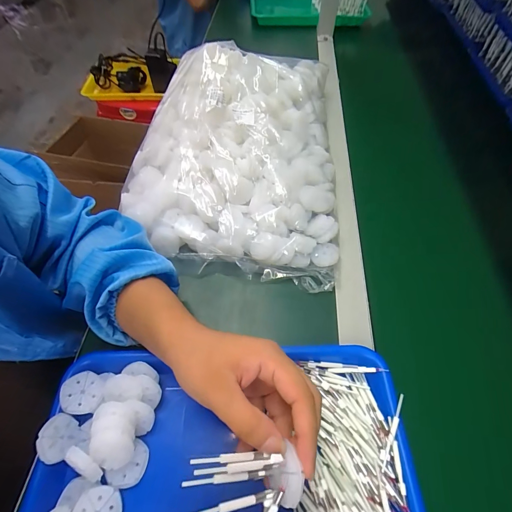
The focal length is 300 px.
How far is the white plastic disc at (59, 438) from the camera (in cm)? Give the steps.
Edge pixels: (42, 462), (87, 428)
Real size: about 5.1 cm
Size in the image = sqrt((87 - 42)^2 + (462 - 428)^2) = 56 px
Depth = focal length * real size / size in the image = 300 * 5.1 / 56 = 27.3 cm
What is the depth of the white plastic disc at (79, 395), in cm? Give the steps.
Edge pixels: (59, 393), (102, 393)
Real size: about 4.2 cm
Size in the image = 102 - 59 = 43 px
Depth = focal length * real size / size in the image = 300 * 4.2 / 43 = 29.3 cm
